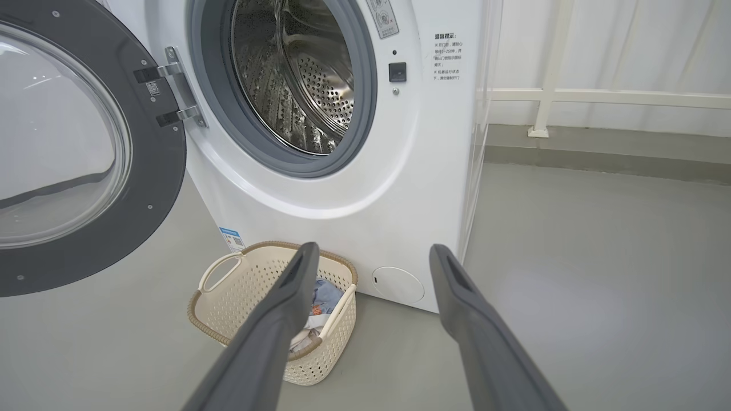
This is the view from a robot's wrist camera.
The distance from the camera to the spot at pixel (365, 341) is 530 mm.
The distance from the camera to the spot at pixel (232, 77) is 482 mm.
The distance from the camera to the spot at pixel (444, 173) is 362 mm.
